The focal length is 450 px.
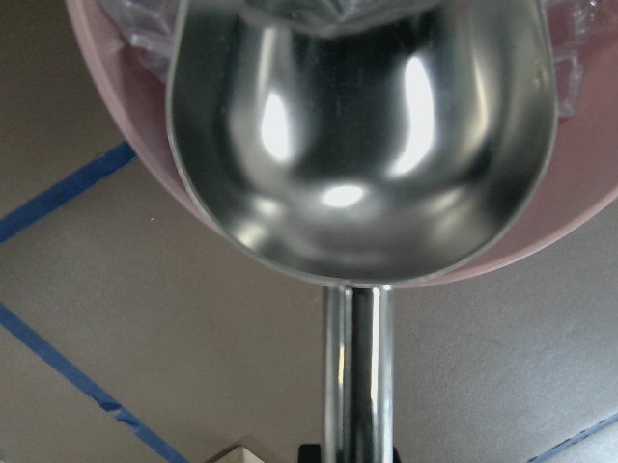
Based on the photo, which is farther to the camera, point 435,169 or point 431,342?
point 431,342

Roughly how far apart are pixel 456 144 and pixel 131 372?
0.234 m

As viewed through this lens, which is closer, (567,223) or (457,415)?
(567,223)

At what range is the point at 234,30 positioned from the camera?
0.128 m

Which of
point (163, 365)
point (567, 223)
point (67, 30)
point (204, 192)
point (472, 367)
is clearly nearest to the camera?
point (204, 192)

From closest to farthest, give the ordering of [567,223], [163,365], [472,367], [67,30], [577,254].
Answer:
[567,223], [67,30], [163,365], [577,254], [472,367]

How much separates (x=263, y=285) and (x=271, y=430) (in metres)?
0.121

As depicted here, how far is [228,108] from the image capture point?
128mm

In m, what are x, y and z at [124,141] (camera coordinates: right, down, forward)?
(-0.089, -0.043, 0.214)

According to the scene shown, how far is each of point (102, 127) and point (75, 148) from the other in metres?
0.016

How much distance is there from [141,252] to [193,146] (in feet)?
0.449

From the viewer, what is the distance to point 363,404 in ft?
0.332

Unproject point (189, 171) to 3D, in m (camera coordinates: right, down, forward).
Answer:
(-0.032, -0.016, 0.119)

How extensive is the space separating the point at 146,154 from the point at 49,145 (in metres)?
0.103

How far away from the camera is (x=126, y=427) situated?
0.288m

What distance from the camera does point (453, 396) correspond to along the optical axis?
0.334 metres

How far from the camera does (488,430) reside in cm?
35.9

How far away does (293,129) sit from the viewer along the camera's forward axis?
13.4cm

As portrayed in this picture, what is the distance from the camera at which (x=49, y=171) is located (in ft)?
0.700

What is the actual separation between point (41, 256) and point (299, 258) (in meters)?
0.176

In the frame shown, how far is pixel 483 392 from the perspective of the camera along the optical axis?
33.8 cm

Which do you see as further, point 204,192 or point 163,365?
point 163,365

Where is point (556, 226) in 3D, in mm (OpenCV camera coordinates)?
(91, -1, 165)
